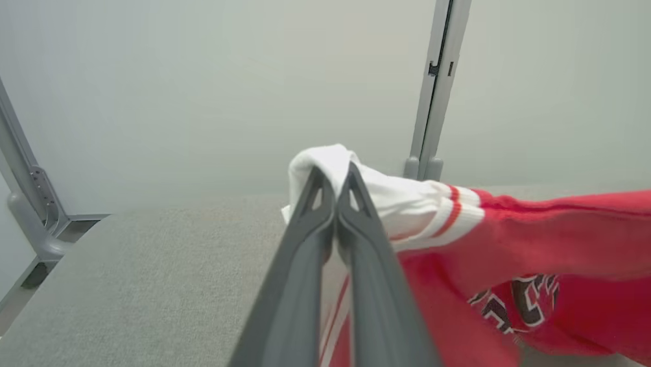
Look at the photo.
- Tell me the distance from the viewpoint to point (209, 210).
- The camera is 0.470 metres from point (209, 210).
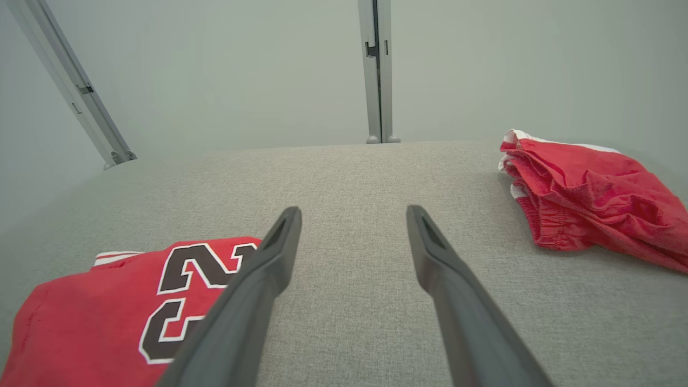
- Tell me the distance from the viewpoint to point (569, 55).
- The camera is 0.625 metres from point (569, 55).
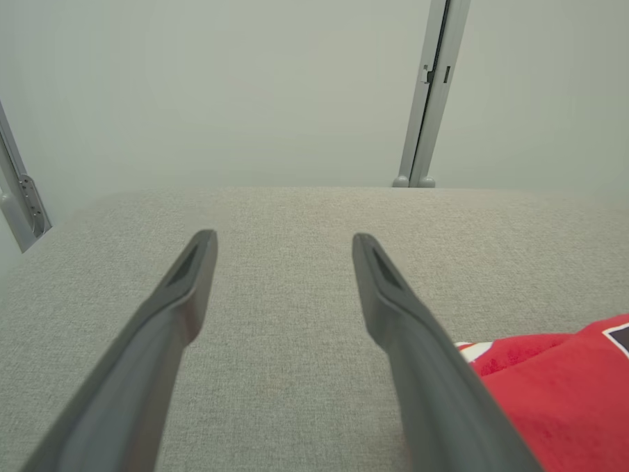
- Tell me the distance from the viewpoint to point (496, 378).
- The camera is 0.213 metres from point (496, 378).
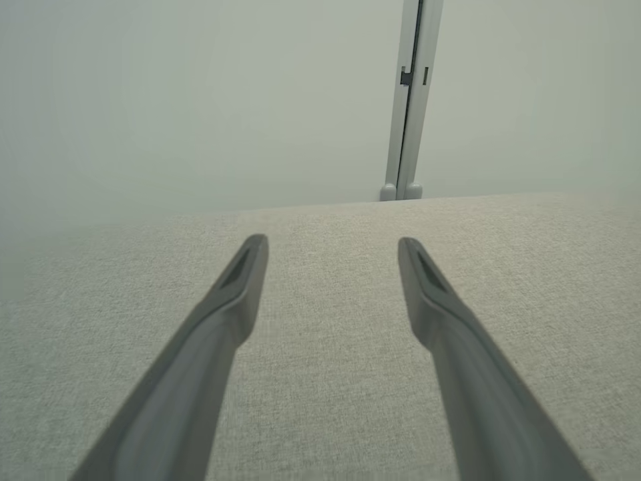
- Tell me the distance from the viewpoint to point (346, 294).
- The camera is 0.271 metres from point (346, 294).
